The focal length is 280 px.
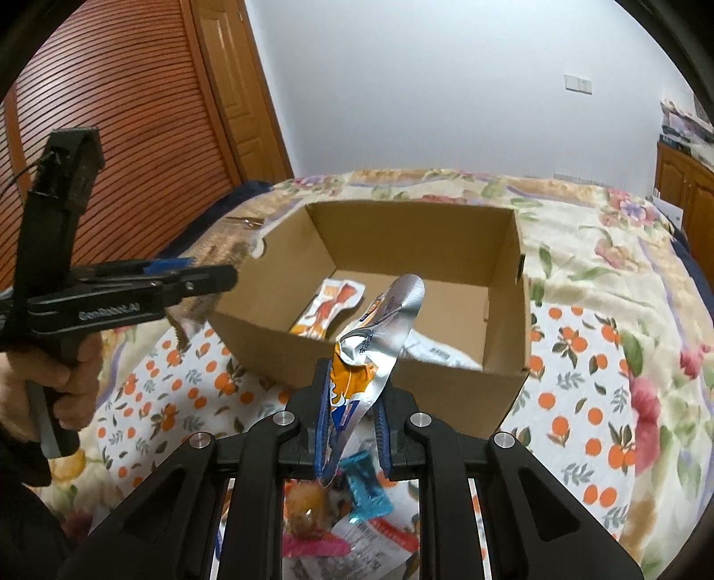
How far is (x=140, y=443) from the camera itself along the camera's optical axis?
0.836 ft

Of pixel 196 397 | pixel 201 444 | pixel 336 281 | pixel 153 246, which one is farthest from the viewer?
pixel 153 246

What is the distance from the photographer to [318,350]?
7.65 inches

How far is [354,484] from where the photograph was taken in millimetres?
192

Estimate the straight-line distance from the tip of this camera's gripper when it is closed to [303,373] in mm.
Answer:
128

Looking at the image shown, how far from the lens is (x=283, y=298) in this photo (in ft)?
1.23

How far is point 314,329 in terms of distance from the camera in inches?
13.81

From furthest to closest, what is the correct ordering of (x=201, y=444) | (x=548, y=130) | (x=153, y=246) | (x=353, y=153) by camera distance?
(x=353, y=153)
(x=548, y=130)
(x=153, y=246)
(x=201, y=444)

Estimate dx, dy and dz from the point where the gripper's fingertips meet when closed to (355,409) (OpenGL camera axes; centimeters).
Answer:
(0.1, -0.4, 3.7)

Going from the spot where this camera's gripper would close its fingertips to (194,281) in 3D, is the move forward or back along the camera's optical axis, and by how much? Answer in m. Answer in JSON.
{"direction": "forward", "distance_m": 0.019}

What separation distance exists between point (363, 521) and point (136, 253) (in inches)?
32.97

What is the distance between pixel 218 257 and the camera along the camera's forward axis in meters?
0.18

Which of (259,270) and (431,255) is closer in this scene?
(259,270)

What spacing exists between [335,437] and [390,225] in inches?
12.72

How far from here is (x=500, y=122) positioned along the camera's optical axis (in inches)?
44.37

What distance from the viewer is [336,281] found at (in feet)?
1.33

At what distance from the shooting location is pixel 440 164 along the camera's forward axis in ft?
4.82

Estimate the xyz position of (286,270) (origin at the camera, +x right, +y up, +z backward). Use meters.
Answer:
(-0.089, 0.036, -0.377)

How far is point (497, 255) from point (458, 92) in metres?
1.39

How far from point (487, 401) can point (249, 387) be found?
0.27 metres

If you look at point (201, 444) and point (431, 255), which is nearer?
point (201, 444)

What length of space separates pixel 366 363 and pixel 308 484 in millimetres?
165

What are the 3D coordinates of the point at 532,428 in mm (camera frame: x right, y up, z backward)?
(177, -129, -199)

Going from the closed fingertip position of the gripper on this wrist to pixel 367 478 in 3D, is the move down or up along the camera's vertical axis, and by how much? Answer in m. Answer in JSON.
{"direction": "down", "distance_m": 0.120}

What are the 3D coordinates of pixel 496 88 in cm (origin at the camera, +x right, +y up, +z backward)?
(78.8, 111.9, -100.1)

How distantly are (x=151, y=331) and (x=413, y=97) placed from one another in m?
1.64

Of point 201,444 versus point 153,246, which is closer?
point 201,444
